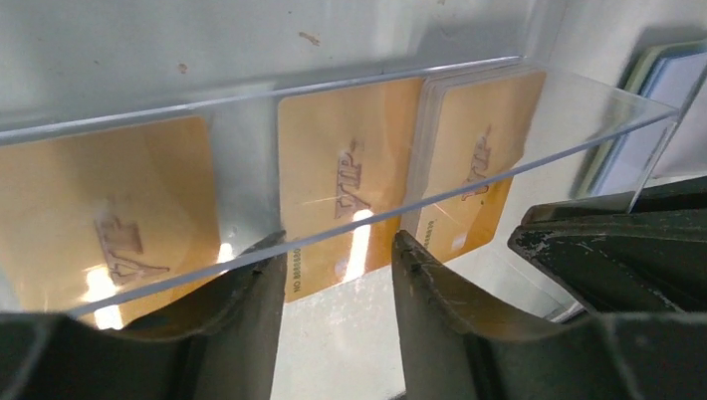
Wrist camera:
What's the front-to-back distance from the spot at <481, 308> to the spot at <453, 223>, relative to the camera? The depth gap between the spot at <481, 308> and the farther spot at <453, 223> is 9.9 cm.
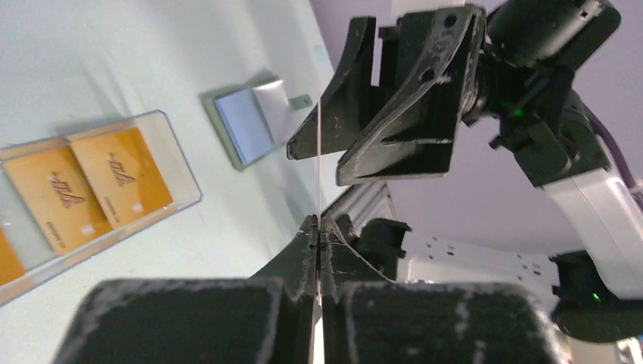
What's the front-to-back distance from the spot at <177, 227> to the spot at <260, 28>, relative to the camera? The depth gap between the spot at <177, 227> and the farther spot at <260, 28> is 16.4 cm.
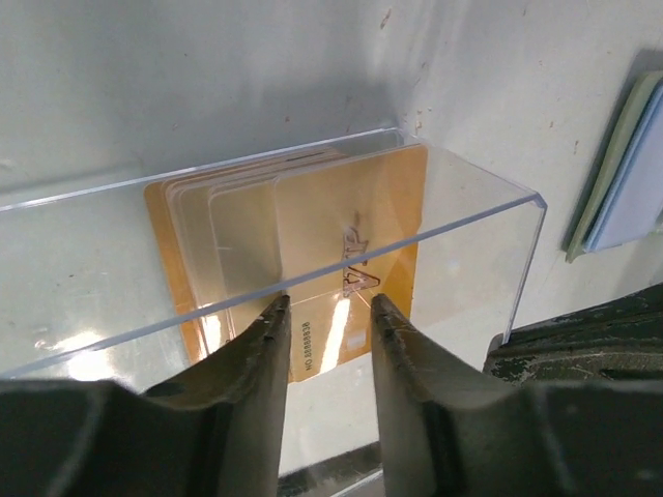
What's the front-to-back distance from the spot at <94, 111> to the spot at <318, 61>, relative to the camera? The depth gap between the spot at <94, 111> and the farther spot at <318, 61> is 2.0 cm.
